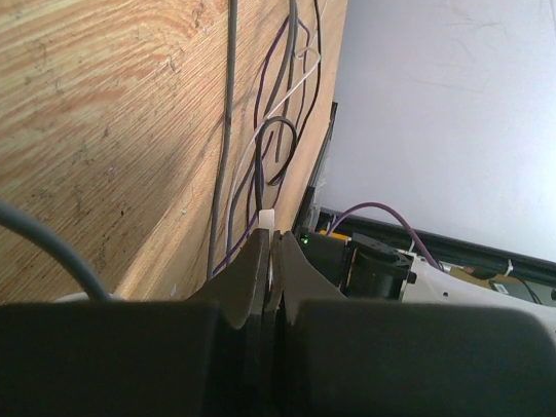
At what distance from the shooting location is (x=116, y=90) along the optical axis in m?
0.097

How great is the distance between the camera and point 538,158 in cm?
68.3

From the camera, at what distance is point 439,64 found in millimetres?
620

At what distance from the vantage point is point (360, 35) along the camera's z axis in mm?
621

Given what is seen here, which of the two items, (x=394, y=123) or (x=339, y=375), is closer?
(x=339, y=375)

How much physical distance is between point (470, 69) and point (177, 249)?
23.98 inches

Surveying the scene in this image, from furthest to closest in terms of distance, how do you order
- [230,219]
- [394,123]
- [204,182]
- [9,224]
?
[394,123]
[230,219]
[204,182]
[9,224]

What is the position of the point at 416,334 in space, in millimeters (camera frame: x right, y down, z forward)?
(11, 10, 33)

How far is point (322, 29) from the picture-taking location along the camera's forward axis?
376 mm

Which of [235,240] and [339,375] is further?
[235,240]

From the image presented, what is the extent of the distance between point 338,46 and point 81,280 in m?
0.528

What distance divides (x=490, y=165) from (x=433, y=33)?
264 millimetres

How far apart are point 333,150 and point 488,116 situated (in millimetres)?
270

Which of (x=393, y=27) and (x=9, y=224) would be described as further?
(x=393, y=27)

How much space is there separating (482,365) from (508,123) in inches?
28.98

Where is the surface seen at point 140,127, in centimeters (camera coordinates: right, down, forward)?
(-3.9, -2.3, 11.2)

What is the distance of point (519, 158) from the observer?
691 millimetres

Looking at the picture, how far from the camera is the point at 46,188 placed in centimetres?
8.2

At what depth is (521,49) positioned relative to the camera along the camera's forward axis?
579 millimetres

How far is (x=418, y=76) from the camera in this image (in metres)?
0.642

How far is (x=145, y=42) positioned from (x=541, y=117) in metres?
0.706

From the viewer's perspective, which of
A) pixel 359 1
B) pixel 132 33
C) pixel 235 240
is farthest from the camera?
pixel 359 1

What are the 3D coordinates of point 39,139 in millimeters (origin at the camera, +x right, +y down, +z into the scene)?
(-47, -14, 77)
